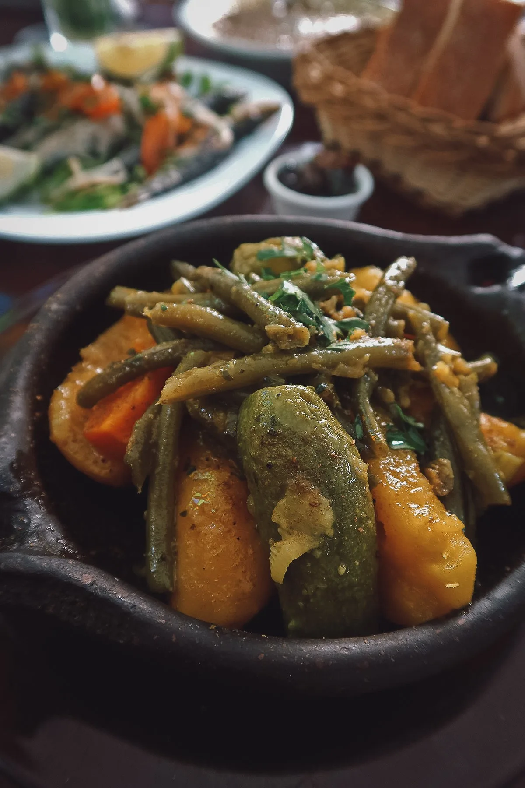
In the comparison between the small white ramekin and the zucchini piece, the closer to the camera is the zucchini piece.
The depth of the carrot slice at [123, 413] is nine inches.
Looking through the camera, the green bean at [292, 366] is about nine inches away.
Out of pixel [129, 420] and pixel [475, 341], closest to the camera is pixel [129, 420].
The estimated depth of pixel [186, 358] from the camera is nine inches.
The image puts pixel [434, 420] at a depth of ten inches.
